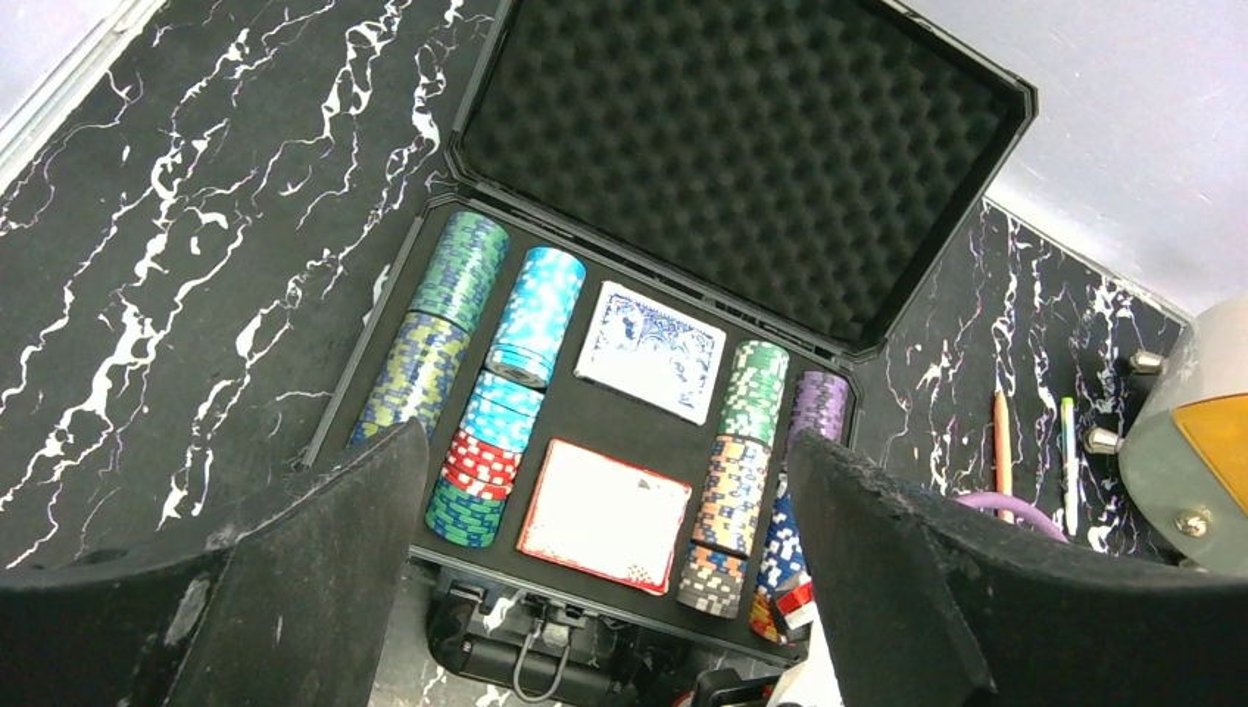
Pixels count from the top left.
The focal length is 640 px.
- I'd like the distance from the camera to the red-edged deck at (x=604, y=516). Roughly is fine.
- 0.37 m
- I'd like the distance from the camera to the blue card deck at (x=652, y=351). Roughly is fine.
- 0.40 m
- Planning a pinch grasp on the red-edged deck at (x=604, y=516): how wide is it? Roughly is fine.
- 0.06 m
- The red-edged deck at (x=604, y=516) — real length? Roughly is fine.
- 0.09 m
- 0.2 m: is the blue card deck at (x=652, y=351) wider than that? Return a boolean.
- false
